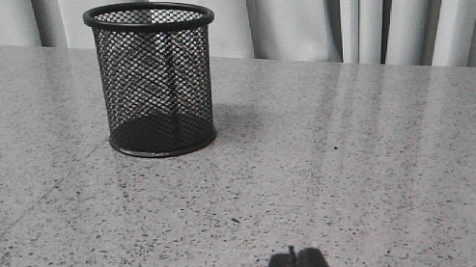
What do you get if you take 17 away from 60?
Taking 17 away from 60 leaves 43.

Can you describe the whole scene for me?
A round, open-topped black mesh container stands on a speckled grey surface, towards the left. Pale vertical folds or panels run along the back. A small part of something dark shows at the bottom edge, and the rest of the surface is mostly clear.

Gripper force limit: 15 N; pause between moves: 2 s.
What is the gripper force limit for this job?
15 N.

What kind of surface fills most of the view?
A speckled grey tabletop.

how big is the bucket at pixel (154, 78) lengthwise
Use cm. Roughly is fine. Number only.
12

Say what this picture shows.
It shows a black mesh container standing on a speckled grey surface, with a pale backdrop behind it.

